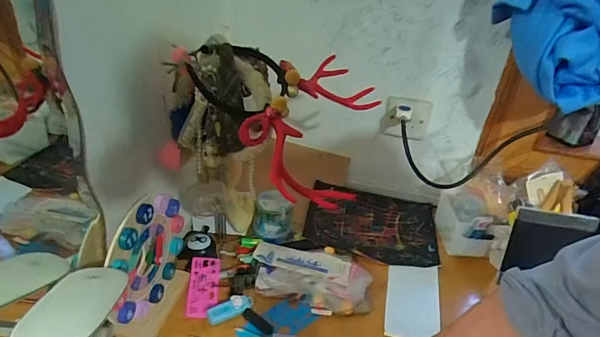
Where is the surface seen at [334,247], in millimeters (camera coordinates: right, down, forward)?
(68, 155, 786)

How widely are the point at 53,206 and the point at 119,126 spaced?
0.340m

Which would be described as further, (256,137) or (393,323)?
(393,323)

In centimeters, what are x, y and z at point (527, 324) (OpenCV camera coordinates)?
(20.6, 14.1, 36.5)

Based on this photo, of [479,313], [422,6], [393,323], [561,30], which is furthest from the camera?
[422,6]

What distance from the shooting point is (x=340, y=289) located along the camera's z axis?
2.275ft

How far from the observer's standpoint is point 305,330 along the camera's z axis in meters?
0.634

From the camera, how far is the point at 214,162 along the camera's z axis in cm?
58.0

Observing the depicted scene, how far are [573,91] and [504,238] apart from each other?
0.962 ft

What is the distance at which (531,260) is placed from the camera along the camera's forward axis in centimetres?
67.4

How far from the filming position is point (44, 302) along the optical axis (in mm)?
395

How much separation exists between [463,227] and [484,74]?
29.8 cm

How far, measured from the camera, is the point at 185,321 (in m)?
0.634

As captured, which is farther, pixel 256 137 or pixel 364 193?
pixel 364 193

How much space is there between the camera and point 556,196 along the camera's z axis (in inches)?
25.42

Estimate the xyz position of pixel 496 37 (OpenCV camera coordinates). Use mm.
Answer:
(360, -240, 739)

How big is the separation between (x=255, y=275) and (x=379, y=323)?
22.4 cm

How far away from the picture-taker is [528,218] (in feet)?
2.137

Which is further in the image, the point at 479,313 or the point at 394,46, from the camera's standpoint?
the point at 394,46

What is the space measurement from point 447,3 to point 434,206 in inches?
17.14

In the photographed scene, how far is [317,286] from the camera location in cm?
68.7

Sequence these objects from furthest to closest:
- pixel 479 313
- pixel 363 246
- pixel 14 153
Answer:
pixel 14 153, pixel 363 246, pixel 479 313

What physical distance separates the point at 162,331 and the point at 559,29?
0.738 metres
